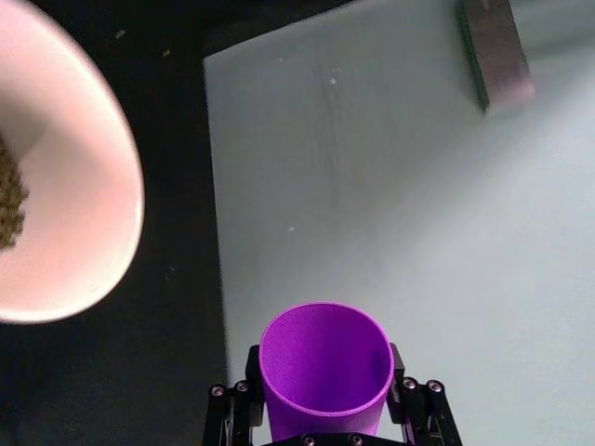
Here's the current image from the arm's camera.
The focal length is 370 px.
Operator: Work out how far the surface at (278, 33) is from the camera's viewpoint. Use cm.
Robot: 87.6cm.
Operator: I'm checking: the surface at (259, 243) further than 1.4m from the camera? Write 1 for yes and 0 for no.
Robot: 0
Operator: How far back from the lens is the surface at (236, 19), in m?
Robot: 0.781m.
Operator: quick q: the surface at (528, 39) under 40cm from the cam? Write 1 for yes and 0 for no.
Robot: 0
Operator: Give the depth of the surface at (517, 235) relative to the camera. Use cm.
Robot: 68.9cm.
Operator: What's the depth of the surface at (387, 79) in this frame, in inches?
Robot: 31.4in.
